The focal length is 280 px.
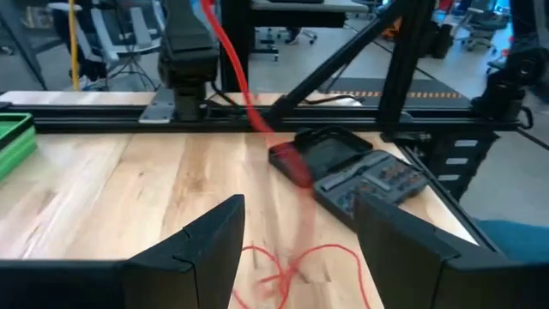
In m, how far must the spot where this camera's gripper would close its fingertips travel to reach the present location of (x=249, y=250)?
0.207

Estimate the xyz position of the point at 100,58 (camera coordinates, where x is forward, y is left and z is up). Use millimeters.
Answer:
(1955, 1249, 698)

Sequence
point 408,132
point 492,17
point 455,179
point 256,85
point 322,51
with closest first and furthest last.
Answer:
point 408,132 → point 455,179 → point 256,85 → point 322,51 → point 492,17

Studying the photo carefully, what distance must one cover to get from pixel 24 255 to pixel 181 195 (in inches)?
6.34

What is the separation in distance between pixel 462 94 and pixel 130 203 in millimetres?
3278

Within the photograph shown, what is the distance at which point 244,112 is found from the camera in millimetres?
517

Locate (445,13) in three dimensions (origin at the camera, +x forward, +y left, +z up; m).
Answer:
(4.444, -2.729, 2.324)

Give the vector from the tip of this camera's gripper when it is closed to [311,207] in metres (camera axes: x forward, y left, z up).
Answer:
(0.244, -0.034, -0.044)

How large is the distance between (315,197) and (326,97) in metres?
0.345

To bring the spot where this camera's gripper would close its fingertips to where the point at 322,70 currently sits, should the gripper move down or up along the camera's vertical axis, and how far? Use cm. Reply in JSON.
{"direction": "up", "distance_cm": 16.1}

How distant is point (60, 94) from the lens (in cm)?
57.9

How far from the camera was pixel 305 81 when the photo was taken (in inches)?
18.40

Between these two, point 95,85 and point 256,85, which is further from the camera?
point 256,85

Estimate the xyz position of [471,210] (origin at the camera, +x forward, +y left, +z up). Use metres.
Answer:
(1.494, -1.056, -0.290)

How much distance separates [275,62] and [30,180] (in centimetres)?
323.6

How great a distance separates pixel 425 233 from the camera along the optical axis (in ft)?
0.230

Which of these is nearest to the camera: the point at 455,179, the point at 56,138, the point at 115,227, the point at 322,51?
the point at 115,227

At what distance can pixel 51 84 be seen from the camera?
226.4 centimetres

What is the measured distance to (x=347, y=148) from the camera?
1.529 feet

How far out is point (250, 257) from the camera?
28.9 cm

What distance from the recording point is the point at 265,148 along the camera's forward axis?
0.458 m

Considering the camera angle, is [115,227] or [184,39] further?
[184,39]

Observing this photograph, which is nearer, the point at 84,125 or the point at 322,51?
the point at 84,125

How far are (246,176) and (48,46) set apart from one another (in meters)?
2.582

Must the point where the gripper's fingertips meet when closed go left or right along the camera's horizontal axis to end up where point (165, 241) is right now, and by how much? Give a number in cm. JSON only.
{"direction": "left", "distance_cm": 3.6}

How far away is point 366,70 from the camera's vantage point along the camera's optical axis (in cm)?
325.3

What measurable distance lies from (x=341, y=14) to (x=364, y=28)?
456 millimetres
